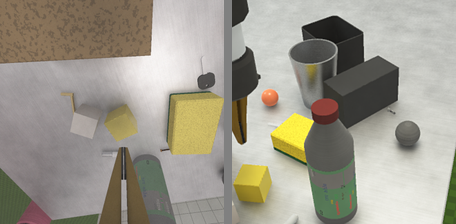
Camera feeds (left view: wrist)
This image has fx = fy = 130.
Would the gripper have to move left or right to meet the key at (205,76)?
Easy: right.
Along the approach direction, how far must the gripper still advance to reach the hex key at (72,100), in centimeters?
Close to 9.2 centimeters.
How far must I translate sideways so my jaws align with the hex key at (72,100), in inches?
My estimate is 3.4 inches left.
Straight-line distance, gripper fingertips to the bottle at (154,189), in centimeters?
Estimated at 10.2 centimeters.
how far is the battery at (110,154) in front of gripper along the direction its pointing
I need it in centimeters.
Something like 8.5 centimeters.
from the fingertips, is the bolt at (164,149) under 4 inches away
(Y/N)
N
